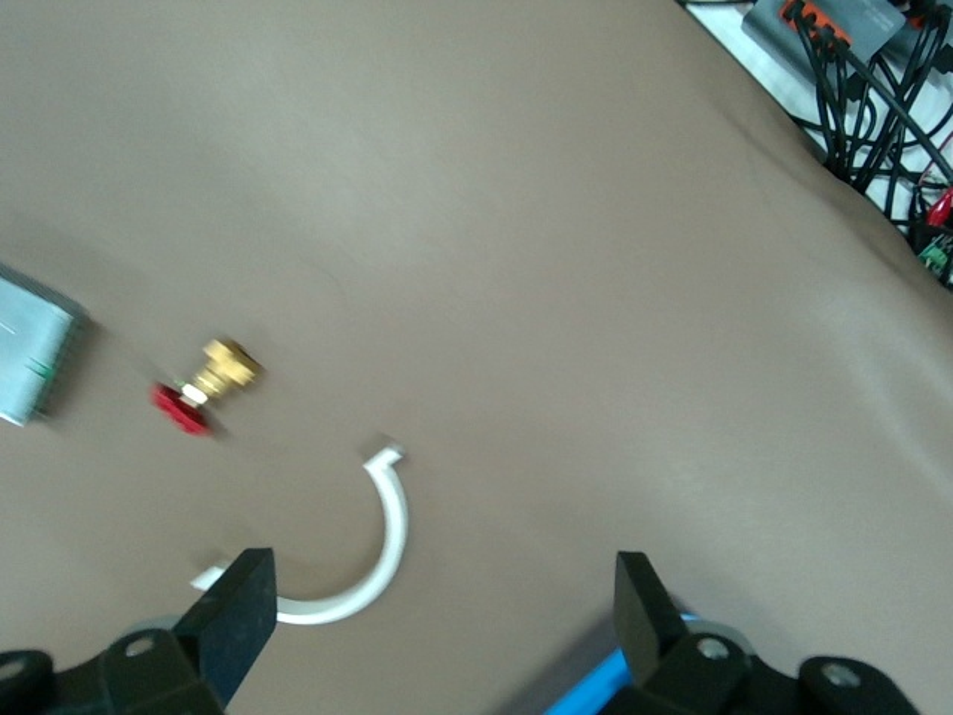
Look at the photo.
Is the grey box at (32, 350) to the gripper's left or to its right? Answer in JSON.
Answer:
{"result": "left"}
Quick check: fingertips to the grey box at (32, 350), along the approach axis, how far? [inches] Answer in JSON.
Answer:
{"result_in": 11.1}
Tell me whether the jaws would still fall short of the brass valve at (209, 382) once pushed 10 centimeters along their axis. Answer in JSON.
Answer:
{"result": true}
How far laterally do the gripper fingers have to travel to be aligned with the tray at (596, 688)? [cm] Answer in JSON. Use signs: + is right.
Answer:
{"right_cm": 10.3}
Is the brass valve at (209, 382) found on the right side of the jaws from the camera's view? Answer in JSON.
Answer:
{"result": false}
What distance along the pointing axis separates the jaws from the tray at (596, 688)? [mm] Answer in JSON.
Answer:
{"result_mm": 282}
